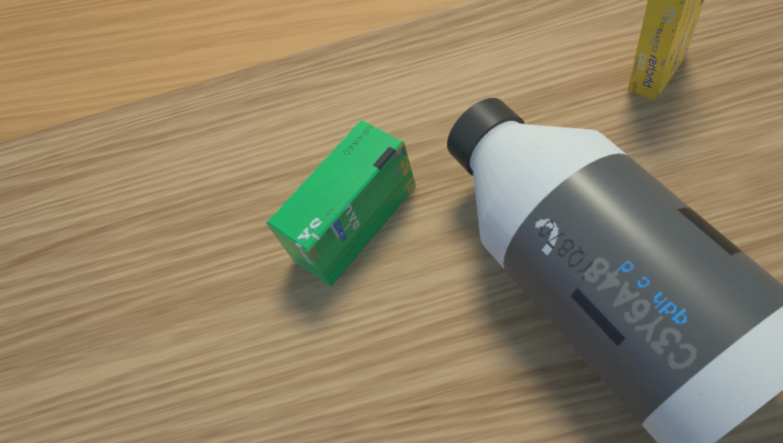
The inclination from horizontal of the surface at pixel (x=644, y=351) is 45°.
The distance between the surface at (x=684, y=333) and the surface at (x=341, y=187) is 5.2in.
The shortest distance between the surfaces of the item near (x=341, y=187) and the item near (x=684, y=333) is 0.7in.
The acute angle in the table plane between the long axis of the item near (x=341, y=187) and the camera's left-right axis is 51°.
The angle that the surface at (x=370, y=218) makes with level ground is 90°.
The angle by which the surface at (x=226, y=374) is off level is 0°.
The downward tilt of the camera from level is 58°.
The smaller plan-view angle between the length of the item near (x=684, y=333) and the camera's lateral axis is 57°.
